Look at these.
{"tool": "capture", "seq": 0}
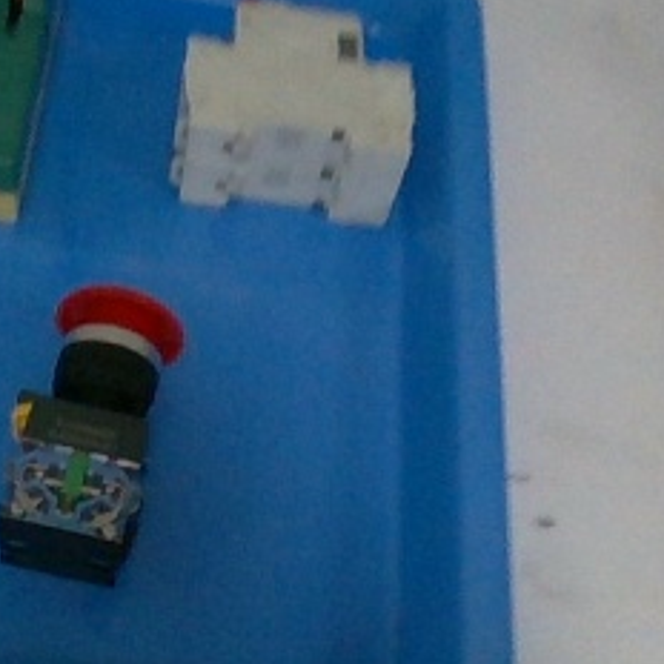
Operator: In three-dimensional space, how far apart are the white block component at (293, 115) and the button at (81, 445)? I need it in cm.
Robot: 14.1 cm
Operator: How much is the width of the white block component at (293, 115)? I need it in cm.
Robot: 7.6 cm
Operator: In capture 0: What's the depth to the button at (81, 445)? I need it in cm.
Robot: 29.8 cm
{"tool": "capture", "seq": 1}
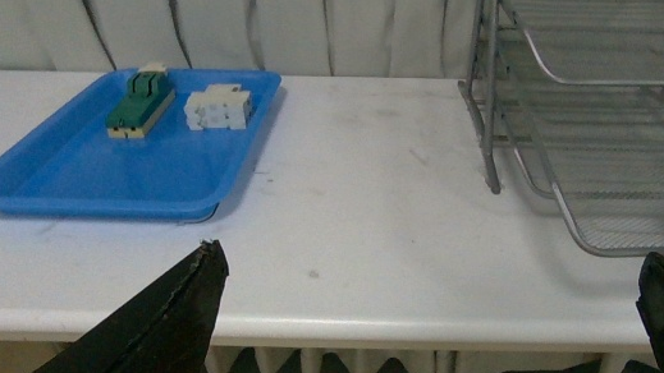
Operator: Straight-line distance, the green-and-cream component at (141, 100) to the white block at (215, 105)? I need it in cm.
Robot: 10.8 cm
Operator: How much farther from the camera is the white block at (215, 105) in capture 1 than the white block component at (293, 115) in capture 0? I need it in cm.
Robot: 27.9 cm
